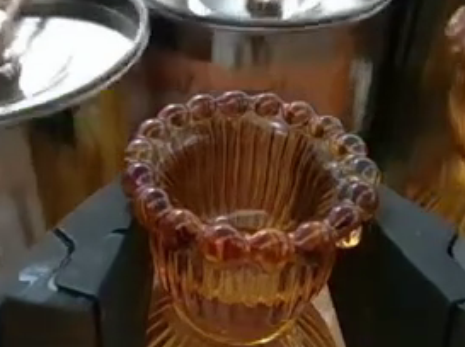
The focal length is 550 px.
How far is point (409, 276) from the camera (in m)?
0.066
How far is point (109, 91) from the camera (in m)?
0.127
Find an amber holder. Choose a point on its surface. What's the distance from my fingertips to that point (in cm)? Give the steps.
Where the fingertips would meet: at (237, 197), depth ≈ 11.0 cm
Amber holder: at (249, 235), depth ≈ 7.6 cm
Ahead = object depth - fingertip depth = 7.6 - 11.0 = -3.4 cm
Right of the fingertips ≈ -0.1 cm
Down from the fingertips ≈ -0.1 cm
Straight-line distance = √(ahead² + right² + down²) = √((-3.4)² + (-0.1)² + (-0.1)²) = 3.4 cm
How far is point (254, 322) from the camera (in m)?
0.088
